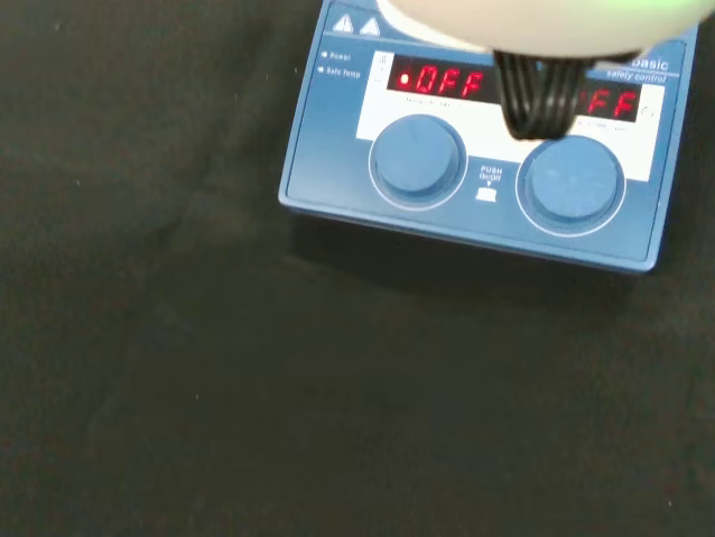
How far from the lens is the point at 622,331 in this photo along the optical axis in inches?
11.07

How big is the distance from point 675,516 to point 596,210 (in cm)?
11.6

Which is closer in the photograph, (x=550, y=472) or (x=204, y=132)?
(x=550, y=472)

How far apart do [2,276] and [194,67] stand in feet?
0.470

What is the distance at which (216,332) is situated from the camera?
300 mm

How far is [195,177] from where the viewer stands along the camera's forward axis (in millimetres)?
336

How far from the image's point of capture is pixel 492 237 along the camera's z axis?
0.916 ft

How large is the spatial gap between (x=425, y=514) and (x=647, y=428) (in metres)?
0.091

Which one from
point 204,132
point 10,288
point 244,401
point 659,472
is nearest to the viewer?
point 659,472

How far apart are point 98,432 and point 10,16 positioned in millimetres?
261

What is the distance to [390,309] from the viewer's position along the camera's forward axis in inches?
11.65

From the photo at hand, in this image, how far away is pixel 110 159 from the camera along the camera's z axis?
34.7cm

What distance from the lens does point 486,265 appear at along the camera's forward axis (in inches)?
11.81

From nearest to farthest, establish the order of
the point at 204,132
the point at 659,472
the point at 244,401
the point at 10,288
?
the point at 659,472, the point at 244,401, the point at 10,288, the point at 204,132

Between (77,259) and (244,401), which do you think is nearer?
(244,401)

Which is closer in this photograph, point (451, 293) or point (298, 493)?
point (298, 493)

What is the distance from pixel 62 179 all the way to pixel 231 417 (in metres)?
0.155

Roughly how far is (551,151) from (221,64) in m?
0.188

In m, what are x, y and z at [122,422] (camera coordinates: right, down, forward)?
(-0.097, 0.064, 0.286)

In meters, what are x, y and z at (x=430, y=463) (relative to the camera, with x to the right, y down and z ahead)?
(0.028, 0.076, 0.266)

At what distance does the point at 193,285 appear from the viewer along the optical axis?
12.24 inches

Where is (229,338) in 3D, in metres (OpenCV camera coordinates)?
(-0.056, 0.030, 0.298)

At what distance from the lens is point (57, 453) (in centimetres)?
28.3
